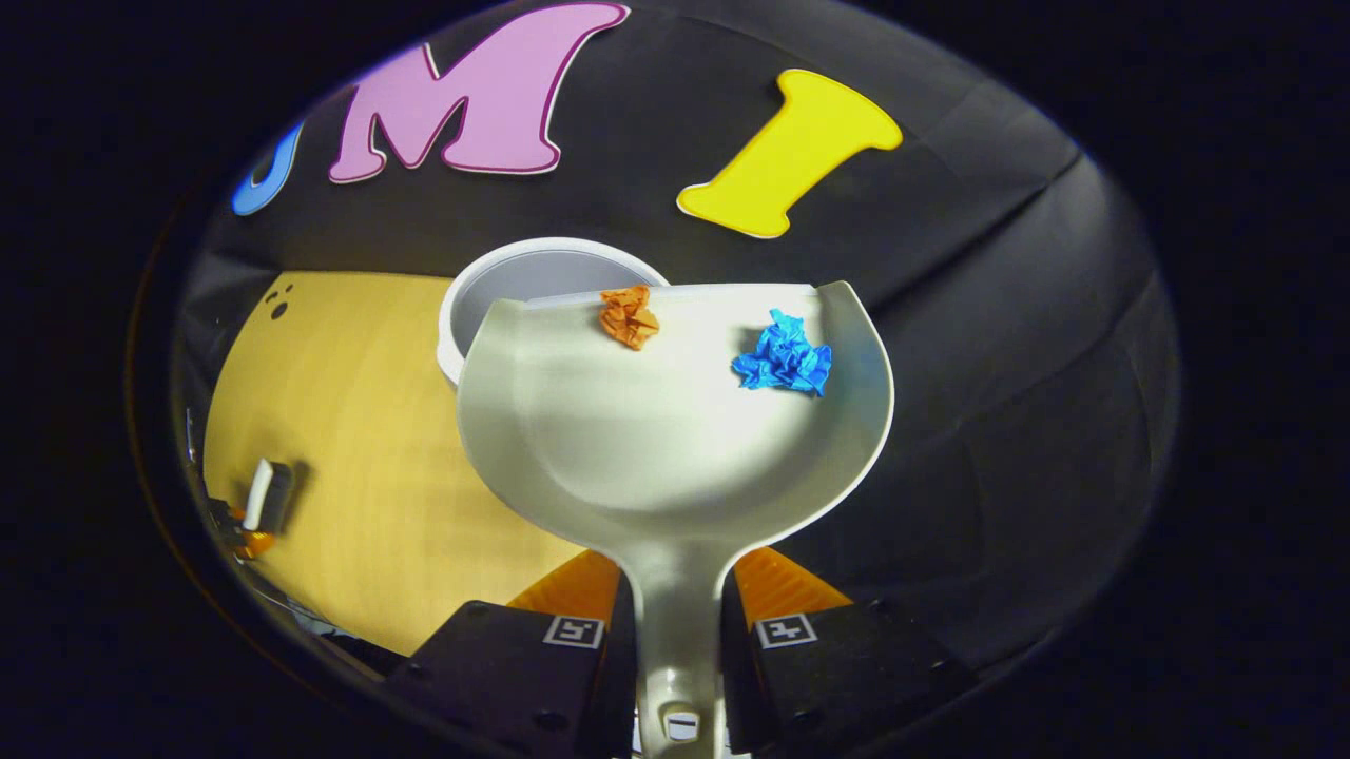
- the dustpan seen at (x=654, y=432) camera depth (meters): 0.165
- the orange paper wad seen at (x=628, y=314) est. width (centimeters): 2.9
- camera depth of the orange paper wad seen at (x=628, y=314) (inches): 7.0
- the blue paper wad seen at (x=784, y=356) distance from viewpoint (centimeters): 16.7
